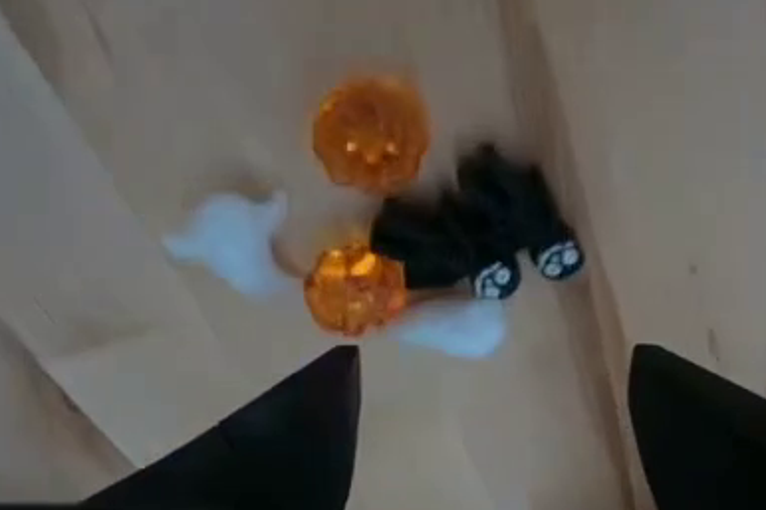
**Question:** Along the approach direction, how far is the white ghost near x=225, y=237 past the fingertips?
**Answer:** 1.3in from the fingertips.

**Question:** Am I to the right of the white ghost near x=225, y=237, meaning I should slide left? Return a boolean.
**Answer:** true

